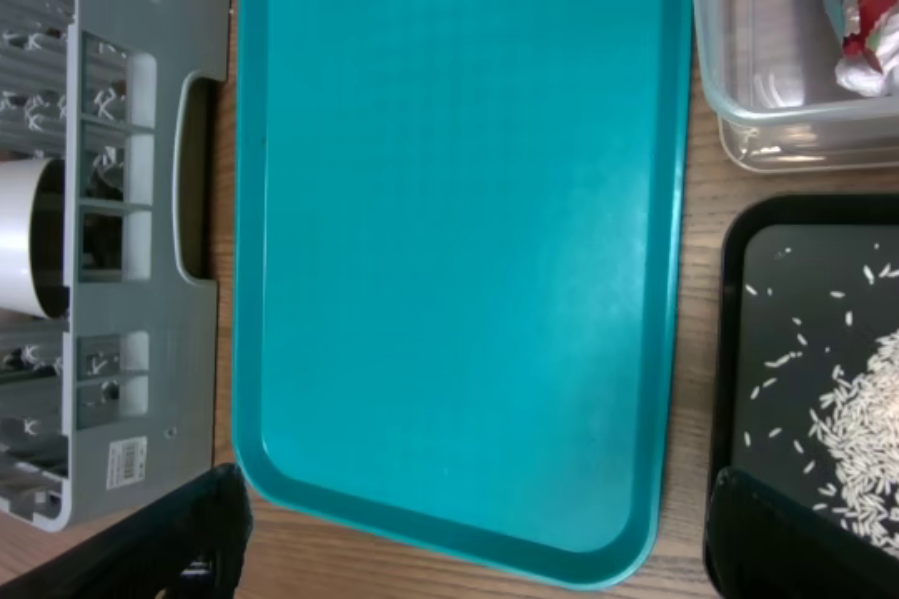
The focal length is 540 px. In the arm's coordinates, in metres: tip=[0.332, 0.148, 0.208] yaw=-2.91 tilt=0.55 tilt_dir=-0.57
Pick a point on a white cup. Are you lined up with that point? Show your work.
White cup: pixel (5, 208)
Going straight down, the gripper lands at: (634, 345)
Gap right in the image: about -0.381 m
Gap up in the image: about 0.080 m
Image right, in the arm's axes = (cos(yaw), sin(yaw)) = (cos(-2.91), sin(-2.91)) = (-0.973, -0.230)
Image up, in the arm's axes = (-sin(yaw), cos(yaw)) = (0.230, -0.973)
Move = gap right * image right + gap up * image up = -0.381 * (-0.973, -0.230) + 0.080 * (0.230, -0.973) = (0.389, 0.010) m
Goal = tip + move = (0.332, 0.148) + (0.389, 0.010) = (0.721, 0.158) m
Length of the move = sqrt(0.389^2 + 0.010^2) = 0.389 m
Lined up (within 0.02 m)? 0.389 >= 0.02, so no
